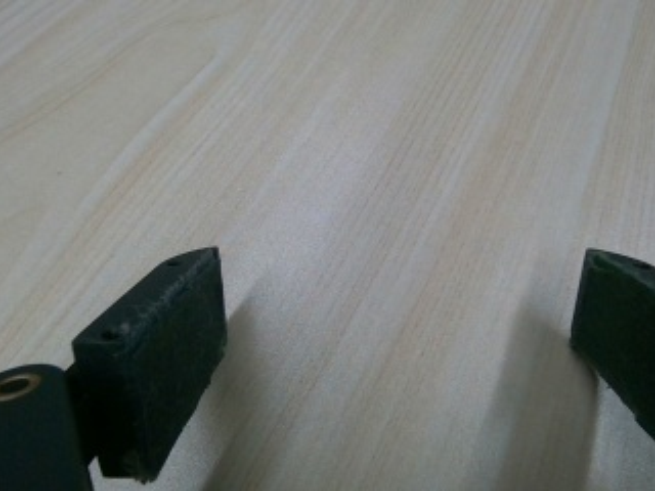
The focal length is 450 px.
How far is point x=539, y=170 from me, looking through this camera (cm)? Digits only. Answer: 12.3
What's the depth to point x=15, y=164 (cm)? Digits only. Answer: 13.3
What's the z-distance of point x=510, y=150 from the camera (cm)? Digits only. Answer: 12.7
Tell me the distance from the camera to point x=455, y=217. I need it in cm. Digits only. Answer: 11.7
Estimate how far from the lens point x=561, y=148 is. I need it in cm. Digits only. Answer: 12.7
So how far away from us is point x=434, y=205 in this picture (cm)? Digits only. Answer: 11.9
What is the distance between the camera and point x=346, y=461 (cm)? Digits only. Answer: 9.1
